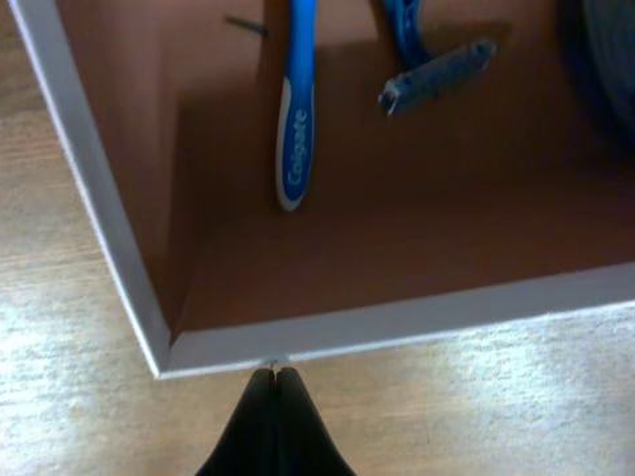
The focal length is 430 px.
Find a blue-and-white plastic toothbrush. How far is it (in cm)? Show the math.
Pixel: (295, 138)
Opposite edges: (280, 104), (314, 106)
Size in pixels = √((314 - 280)² + (106 - 104)²) = 34 px
Actual size ≈ 1.2 cm
Depth = focal length · actual size / size in pixels = 430 · 1.2 / 34 = 15.2 cm
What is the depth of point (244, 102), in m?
0.158
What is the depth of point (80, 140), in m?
0.073
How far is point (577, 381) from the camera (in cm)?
21.1
